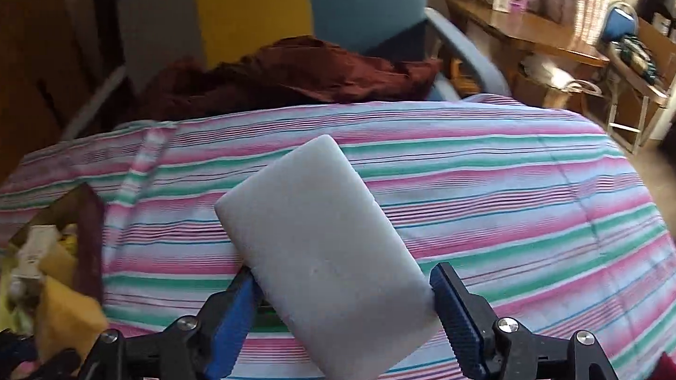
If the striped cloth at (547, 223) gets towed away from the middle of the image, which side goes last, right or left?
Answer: left
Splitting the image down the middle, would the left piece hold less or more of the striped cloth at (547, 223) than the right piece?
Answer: less
